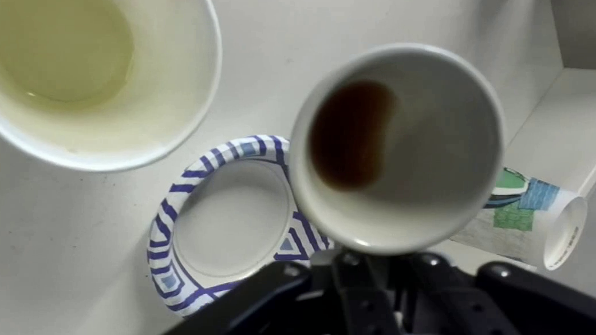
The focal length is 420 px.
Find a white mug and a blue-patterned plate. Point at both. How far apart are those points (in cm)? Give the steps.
White mug: at (428, 130), depth ≈ 14.7 cm
Blue-patterned plate: at (231, 220), depth ≈ 33.0 cm
Gap in the image plane ≈ 10.2 cm
Depth gap = 33.0 - 14.7 = 18.3 cm
Total distance = √(gap in the image plane² + depth gap²) = √(10.2² + 18.3²) = 21.0 cm
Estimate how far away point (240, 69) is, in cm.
29.7
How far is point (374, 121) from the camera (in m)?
0.16
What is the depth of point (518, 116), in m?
0.52
